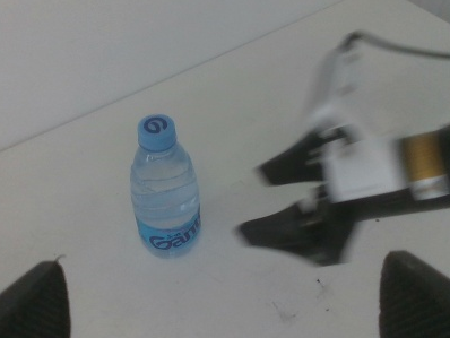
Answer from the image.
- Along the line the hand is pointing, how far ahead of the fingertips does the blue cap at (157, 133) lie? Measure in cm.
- 29.5 cm
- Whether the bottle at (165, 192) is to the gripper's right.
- nope
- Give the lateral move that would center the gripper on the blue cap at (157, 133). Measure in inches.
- left by 1.7 in
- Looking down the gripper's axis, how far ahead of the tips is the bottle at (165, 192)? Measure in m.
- 0.310 m
